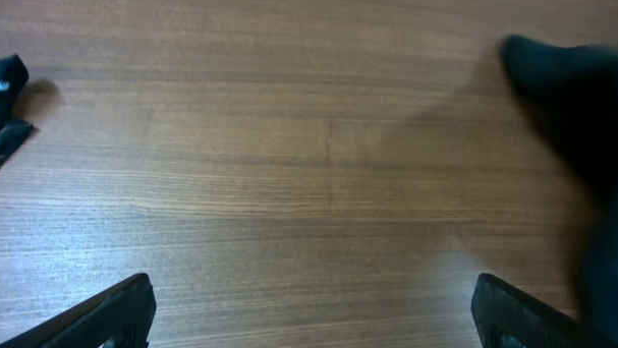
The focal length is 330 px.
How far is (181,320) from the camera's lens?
0.24 metres

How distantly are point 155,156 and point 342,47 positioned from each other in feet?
0.76

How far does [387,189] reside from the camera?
12.04 inches

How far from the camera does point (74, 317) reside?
6.8 cm

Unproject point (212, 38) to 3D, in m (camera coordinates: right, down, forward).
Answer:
(-0.102, -0.144, 0.350)

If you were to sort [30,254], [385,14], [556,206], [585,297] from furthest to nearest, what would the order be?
[385,14]
[556,206]
[585,297]
[30,254]

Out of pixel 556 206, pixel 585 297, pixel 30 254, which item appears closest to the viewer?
pixel 30 254

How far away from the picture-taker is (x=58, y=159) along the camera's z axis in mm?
271

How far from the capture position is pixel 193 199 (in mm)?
274

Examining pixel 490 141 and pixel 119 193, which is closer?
pixel 119 193

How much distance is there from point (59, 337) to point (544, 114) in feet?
1.53

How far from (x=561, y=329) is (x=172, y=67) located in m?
0.35

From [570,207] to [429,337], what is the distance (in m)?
0.21

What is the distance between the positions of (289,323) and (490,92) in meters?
0.34

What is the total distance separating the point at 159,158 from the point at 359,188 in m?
0.18

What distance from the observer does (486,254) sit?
0.29m

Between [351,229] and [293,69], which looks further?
[293,69]

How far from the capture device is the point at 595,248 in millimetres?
305

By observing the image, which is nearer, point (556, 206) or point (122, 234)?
point (122, 234)

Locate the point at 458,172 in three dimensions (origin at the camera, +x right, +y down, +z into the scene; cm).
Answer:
(15.0, -0.2, 32.7)

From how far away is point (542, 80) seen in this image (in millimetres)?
366

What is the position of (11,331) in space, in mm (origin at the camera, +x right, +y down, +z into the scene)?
(-193, 102, 218)

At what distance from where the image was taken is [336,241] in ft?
0.91
